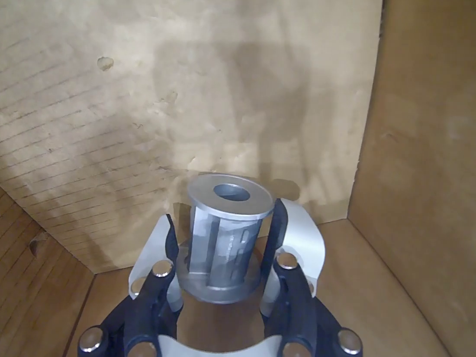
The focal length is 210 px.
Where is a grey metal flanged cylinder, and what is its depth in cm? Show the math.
Location: (219, 268)
Opposite edges: (215, 303), (233, 175)
Size in pixels = √((233 − 215)² + (303 − 175)²) = 129 px
True size ≈ 7.2 cm
Depth = focal length × true size / size in pixels = 210 × 7.2 / 129 = 11.7 cm
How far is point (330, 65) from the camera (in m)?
0.099
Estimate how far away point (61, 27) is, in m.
0.078
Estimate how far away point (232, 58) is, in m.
0.093
